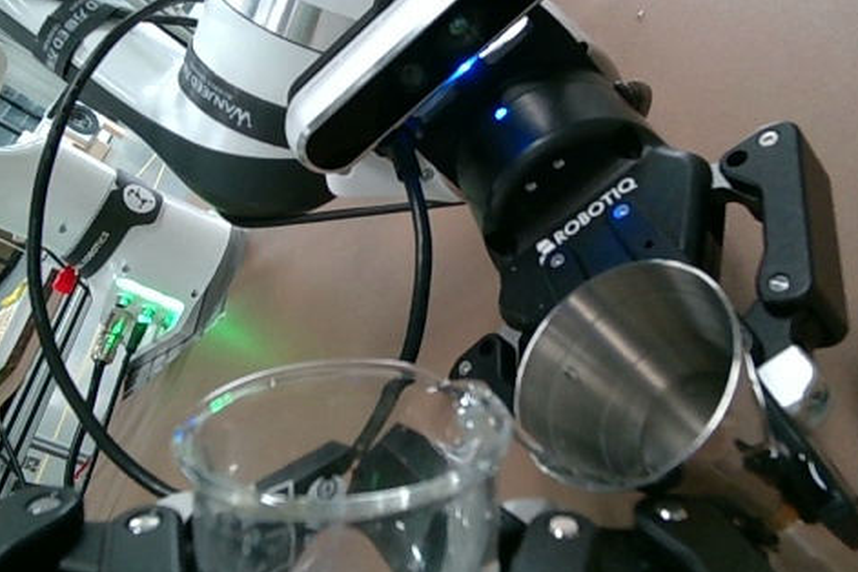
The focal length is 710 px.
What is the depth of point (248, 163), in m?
0.290
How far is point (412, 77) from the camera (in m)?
0.200
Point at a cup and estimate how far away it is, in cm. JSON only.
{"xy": [343, 474], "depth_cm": 13.1}
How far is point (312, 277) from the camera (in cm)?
62.3
